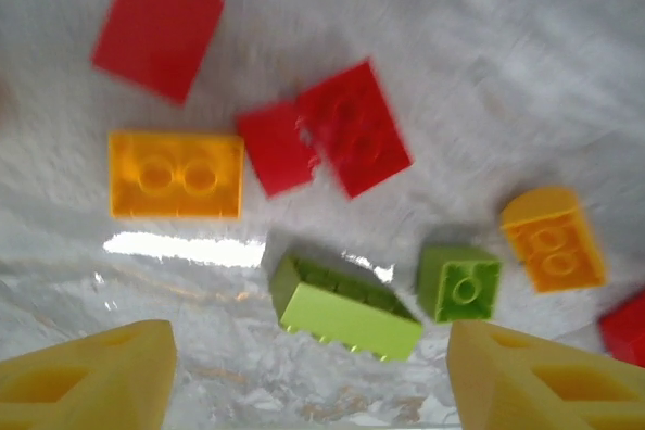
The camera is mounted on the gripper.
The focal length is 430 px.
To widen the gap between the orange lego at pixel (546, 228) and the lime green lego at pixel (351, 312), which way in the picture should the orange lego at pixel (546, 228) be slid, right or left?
right

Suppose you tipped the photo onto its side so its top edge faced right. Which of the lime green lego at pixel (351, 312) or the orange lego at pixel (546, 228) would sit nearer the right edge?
the orange lego

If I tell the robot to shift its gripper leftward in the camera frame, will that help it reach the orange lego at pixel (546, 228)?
no

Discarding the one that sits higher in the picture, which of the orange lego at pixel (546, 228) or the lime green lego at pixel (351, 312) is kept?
the lime green lego

